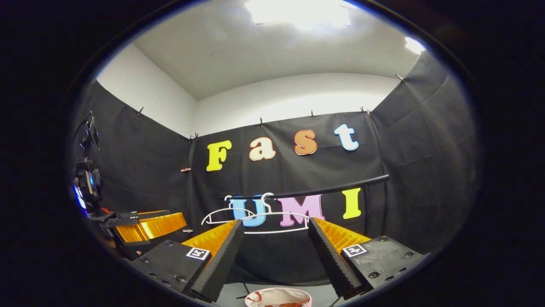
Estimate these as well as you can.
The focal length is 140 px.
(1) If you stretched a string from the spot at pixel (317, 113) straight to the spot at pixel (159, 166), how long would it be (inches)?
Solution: 62.9 in
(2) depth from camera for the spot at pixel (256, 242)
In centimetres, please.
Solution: 89.1 cm
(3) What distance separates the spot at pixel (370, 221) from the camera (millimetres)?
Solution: 760 mm
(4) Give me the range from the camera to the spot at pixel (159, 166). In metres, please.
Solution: 0.861 m
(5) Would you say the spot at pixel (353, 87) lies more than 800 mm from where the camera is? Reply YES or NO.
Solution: YES
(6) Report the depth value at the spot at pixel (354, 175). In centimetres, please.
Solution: 93.9 cm
